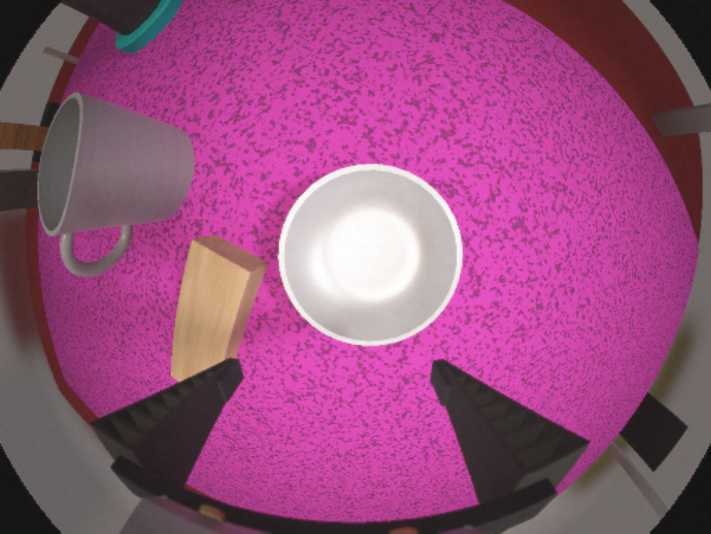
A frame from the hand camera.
Operator: How far off is the block near 213,303 from whoever took this picture?
Robot: About 13.0 cm
Operator: depth from camera for the bowl near 370,255
Robot: About 14.6 cm
Operator: From the camera, how far is point 260,295?
Robot: About 15.7 cm
Operator: please estimate depth for the mug near 120,177
Robot: About 7.8 cm
Operator: How far is point 358,232 from where the picture was taken?
Robot: About 14.3 cm
Operator: Calculate the distance from the block near 213,303 to the bowl near 370,255.
Robot: About 9.9 cm
